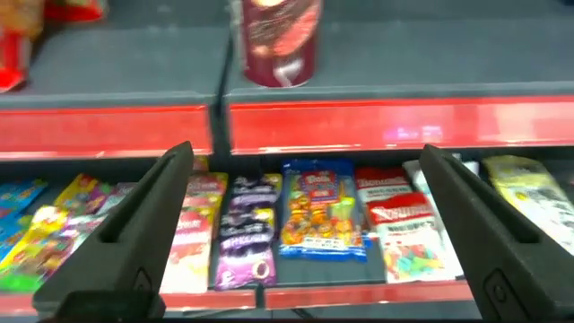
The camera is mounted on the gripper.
Question: I'd like the distance from the camera to the snack bags at x=313, y=215. Measure in centimeters. Round it.
Answer: About 58 centimetres from the camera.

Question: Quick one: depth of the surface at x=430, y=80 (centimeters)? Round it.
Answer: Looks like 23 centimetres.

Question: How much more distant than the surface at x=556, y=97 is the surface at x=41, y=43 (centimeters)? Round it.
Answer: The surface at x=41, y=43 is 7 centimetres farther back.

Question: How far off is the surface at x=182, y=258 from whoever took this picture (centimeters)? Round it.
Answer: Around 53 centimetres.

